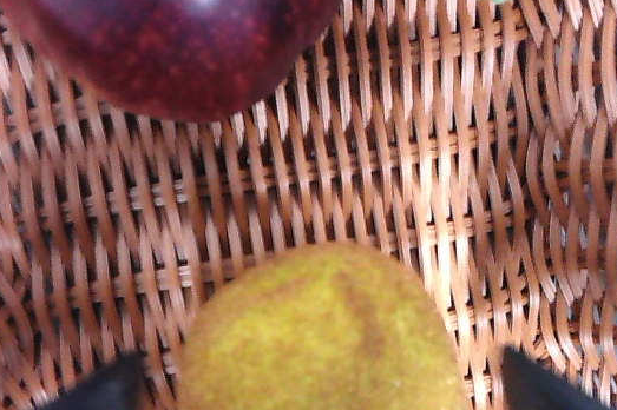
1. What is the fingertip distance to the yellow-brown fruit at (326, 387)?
approx. 1.2 in
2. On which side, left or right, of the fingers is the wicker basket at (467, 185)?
right
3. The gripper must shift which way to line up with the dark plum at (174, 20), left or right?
left
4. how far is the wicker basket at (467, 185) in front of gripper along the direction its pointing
approx. 1.2 in
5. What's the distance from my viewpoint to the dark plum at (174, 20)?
approx. 3.0 in
